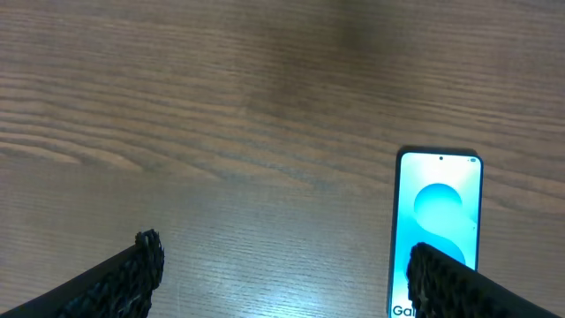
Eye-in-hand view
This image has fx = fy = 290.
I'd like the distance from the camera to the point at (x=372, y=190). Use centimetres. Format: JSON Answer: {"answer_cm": 26.6}
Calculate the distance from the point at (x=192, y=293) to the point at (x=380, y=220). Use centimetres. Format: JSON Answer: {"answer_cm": 18.8}
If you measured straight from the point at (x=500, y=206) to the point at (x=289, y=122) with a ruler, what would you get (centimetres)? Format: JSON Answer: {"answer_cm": 21.2}
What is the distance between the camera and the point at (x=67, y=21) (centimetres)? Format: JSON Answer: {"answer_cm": 27.5}
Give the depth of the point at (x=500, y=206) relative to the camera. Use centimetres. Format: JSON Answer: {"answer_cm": 26.4}
